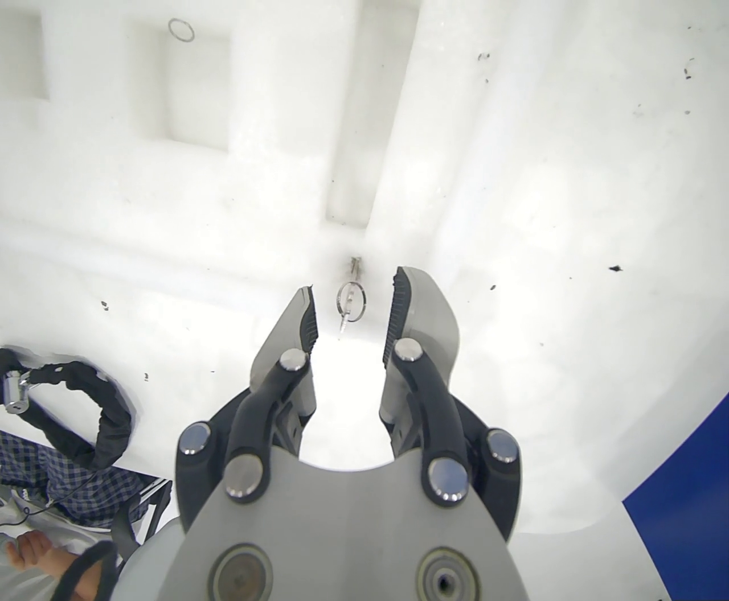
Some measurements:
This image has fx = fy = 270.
In camera coordinates, pixel column 356, row 239 has a depth of 15 cm.
Of pixel column 399, row 313 and pixel column 242, row 374, the one in front from the camera's view is pixel column 399, row 313.
The vector from pixel column 118, row 87 to pixel column 131, row 346 has a length of 22 cm.
The depth at pixel column 118, row 87 is 12 cm.
The distance of pixel column 356, row 239 from pixel column 168, row 441 is about 35 cm.
Pixel column 131, row 346 appears at a camera distance of 25 cm.
